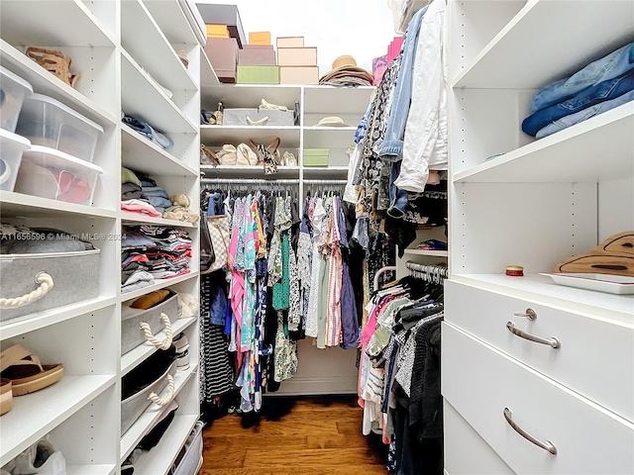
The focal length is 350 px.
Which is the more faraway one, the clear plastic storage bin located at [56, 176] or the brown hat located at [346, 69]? The brown hat is the more distant one.
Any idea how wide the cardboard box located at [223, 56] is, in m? Somewhere near 0.18 m.
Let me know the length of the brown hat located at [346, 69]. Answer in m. It comes to about 0.32 m.
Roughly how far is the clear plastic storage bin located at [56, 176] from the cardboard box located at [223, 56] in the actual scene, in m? They're about 1.50 m apart.
